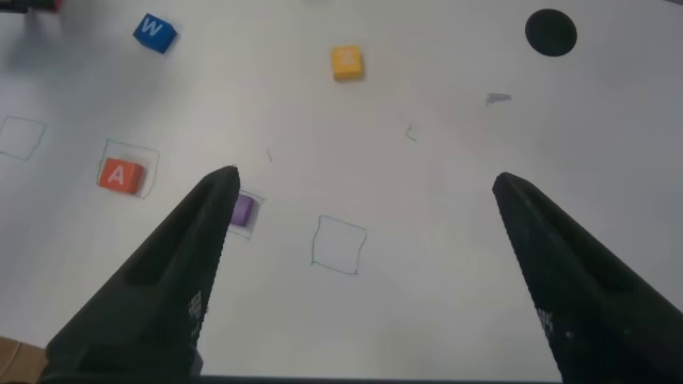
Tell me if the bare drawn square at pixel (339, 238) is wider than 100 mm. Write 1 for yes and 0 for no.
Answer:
0
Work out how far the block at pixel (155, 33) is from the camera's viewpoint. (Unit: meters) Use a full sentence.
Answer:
The block at pixel (155, 33) lies at roughly 0.356 m from the camera.
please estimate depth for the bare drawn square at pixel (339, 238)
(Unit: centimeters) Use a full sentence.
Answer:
Measured from the camera, the bare drawn square at pixel (339, 238) is 34.6 cm away.
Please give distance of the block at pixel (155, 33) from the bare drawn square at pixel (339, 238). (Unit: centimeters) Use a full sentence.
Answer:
In the real scene, the block at pixel (155, 33) and the bare drawn square at pixel (339, 238) are separated by 28.5 cm, point to point.
